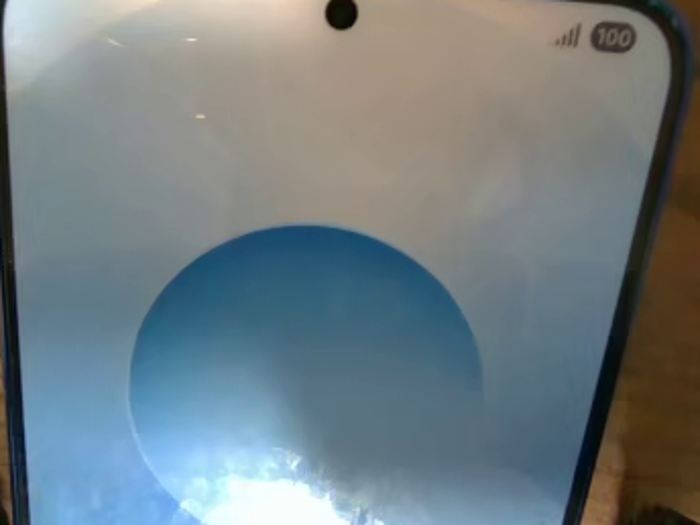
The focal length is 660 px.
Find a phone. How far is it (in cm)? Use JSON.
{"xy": [332, 149], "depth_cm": 7.8}
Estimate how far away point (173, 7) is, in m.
0.07
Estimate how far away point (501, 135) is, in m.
0.08
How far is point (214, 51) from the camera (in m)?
0.07
